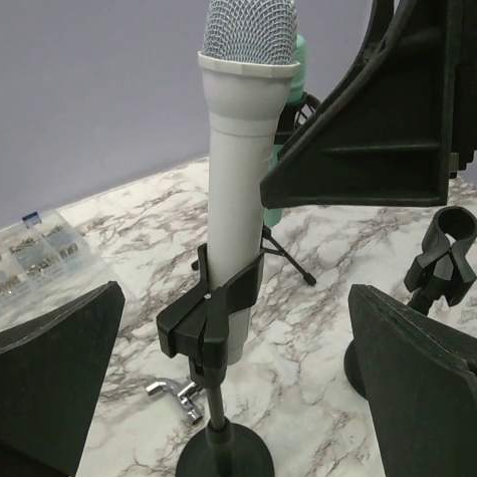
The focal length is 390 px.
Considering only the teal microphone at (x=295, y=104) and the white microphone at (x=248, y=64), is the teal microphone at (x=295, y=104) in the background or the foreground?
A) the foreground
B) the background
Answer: B
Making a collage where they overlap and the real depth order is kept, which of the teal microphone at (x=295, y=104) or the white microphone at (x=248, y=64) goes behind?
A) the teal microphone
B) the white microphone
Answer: A
